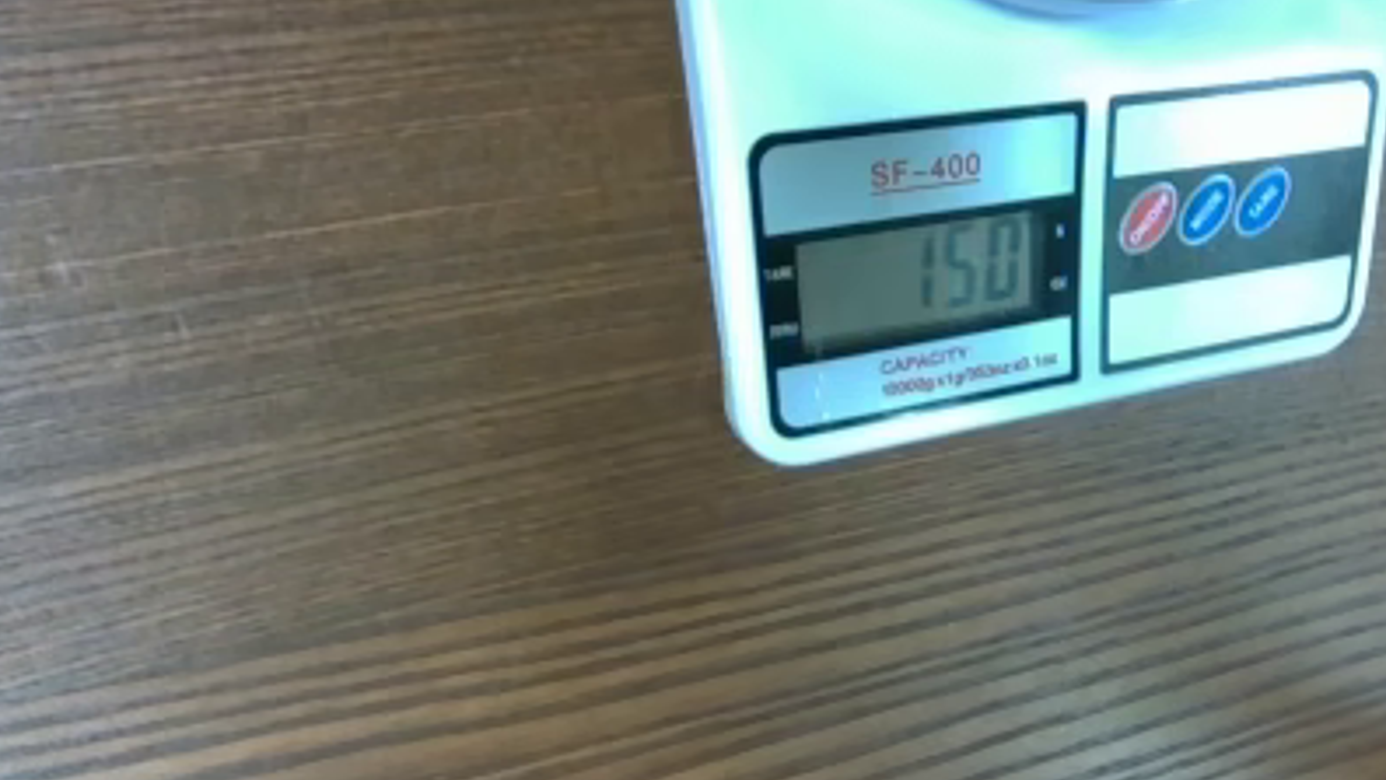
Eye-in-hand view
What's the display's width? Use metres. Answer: 0.020
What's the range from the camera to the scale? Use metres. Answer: 0.213
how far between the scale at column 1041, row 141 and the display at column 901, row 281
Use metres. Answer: 0.038
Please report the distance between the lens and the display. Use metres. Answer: 0.213
